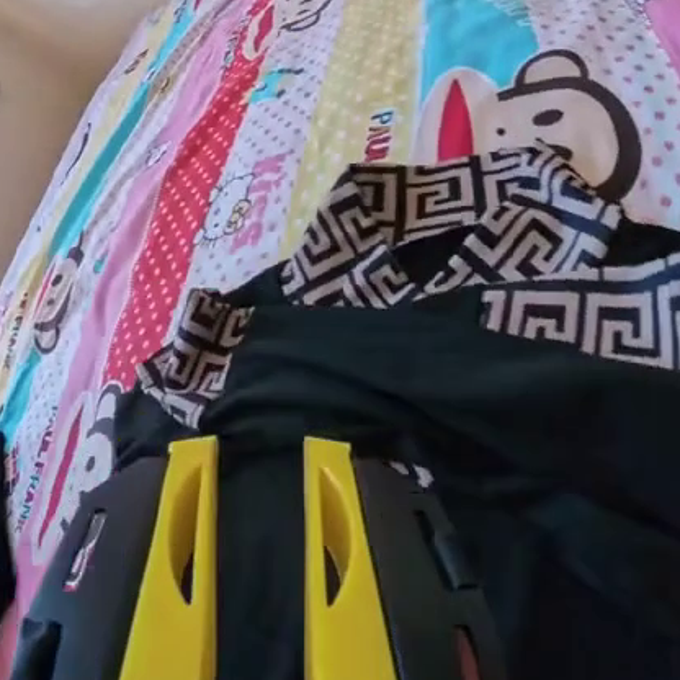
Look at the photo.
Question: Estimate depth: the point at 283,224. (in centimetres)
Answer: ~36.8 centimetres

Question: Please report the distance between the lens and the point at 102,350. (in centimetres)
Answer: ~45.4 centimetres

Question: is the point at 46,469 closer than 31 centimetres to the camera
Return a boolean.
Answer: False

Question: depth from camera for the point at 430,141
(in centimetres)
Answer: ~33.0 centimetres

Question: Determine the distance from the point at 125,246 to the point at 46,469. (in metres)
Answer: ~0.281 metres

